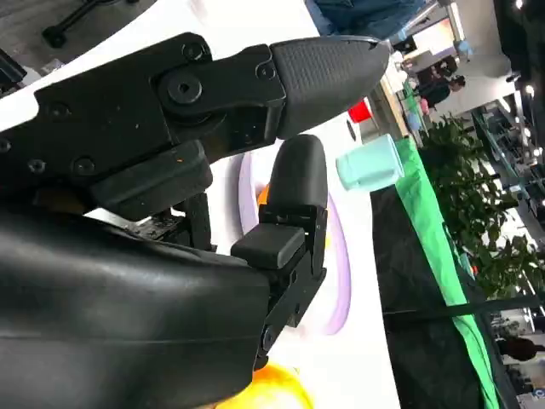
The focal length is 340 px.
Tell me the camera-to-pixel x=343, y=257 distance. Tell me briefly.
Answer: Its depth is about 43.8cm.
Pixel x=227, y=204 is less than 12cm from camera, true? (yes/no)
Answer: no
